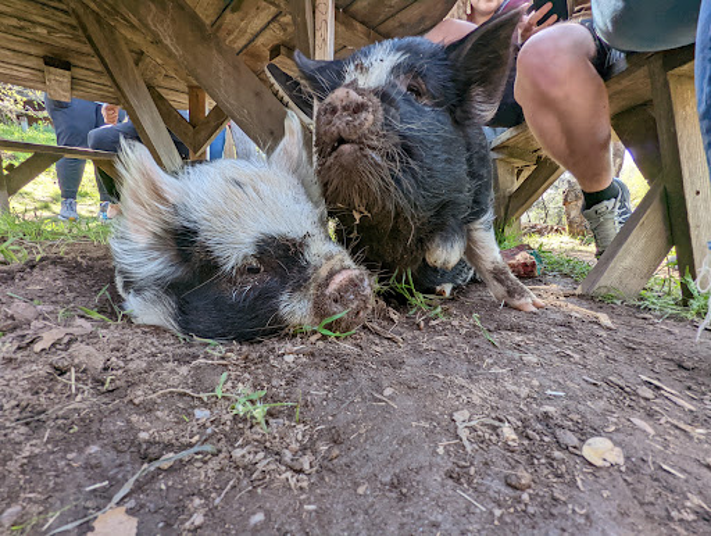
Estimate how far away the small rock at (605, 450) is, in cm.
26.0
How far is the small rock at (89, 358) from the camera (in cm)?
33.0
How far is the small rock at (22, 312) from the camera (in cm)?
40.9
